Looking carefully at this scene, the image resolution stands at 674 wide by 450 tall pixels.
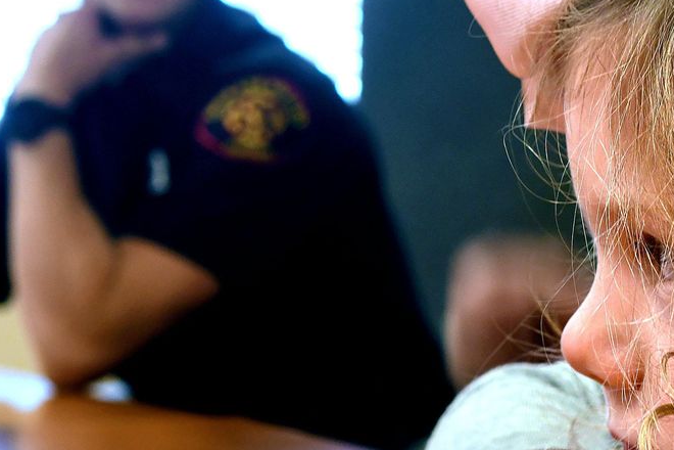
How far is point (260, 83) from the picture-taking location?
4.74 ft

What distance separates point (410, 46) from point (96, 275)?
1.47ft

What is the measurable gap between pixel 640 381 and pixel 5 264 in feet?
4.72

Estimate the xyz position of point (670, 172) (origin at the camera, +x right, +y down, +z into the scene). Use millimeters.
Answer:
(84, -13, 319)

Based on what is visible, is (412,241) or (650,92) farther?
(412,241)

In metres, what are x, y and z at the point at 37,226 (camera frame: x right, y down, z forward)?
(-0.34, 0.00, 1.44)

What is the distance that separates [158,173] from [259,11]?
942 millimetres

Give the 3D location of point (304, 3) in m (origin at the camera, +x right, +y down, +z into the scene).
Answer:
(-0.06, -0.43, 2.47)

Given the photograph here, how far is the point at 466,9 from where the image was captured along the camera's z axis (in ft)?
3.55

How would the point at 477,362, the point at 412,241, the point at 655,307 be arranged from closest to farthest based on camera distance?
the point at 655,307 → the point at 477,362 → the point at 412,241

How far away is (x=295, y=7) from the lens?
8.10 ft

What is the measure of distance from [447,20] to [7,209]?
2.56 ft

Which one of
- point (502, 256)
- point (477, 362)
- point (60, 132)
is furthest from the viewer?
point (60, 132)

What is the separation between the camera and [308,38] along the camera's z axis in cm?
246

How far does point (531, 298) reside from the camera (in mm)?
750

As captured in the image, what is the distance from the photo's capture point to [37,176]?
1.45 meters

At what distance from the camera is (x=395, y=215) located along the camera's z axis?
129cm

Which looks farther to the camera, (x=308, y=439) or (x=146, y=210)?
(x=146, y=210)

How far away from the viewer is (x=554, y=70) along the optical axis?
394 millimetres

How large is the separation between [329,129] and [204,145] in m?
0.14

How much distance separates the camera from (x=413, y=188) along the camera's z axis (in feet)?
3.99

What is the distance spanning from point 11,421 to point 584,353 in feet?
2.27

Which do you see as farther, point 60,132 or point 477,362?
point 60,132
